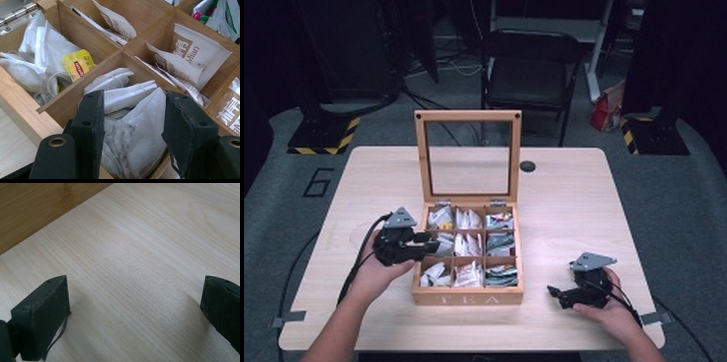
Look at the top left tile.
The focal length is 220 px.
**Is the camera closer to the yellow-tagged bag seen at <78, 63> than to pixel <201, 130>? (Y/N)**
N.

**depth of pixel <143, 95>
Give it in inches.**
5.6 inches.

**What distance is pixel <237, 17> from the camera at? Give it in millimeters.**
179 millimeters.

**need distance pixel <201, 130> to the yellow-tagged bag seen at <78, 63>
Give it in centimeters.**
10.9 centimeters.

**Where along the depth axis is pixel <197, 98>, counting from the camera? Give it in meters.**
0.168 meters.

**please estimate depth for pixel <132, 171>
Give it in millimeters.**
111 millimeters.

